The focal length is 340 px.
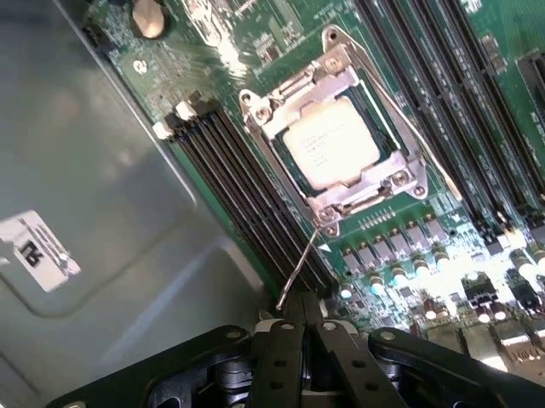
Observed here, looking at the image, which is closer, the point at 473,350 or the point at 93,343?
the point at 93,343

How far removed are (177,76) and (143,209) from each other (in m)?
0.082

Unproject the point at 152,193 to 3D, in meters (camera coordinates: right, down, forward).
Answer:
(-0.068, -0.008, 0.191)

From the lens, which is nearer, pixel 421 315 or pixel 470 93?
pixel 470 93

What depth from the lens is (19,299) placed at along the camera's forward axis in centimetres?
11.4

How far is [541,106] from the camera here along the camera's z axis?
0.504 feet

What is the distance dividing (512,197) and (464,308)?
3.03 inches

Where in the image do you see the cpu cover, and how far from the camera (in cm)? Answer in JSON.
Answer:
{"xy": [362, 188], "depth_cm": 18.5}

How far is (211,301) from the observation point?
0.195m

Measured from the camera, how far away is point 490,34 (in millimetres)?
150

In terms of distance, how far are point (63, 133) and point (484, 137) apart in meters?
0.205

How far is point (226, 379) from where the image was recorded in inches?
3.89

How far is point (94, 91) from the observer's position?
0.188 metres

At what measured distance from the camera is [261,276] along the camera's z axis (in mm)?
238

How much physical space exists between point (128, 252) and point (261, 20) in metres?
0.136

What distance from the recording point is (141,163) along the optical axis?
194mm

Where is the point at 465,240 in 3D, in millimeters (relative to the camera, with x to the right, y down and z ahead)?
(109, 19, 188)
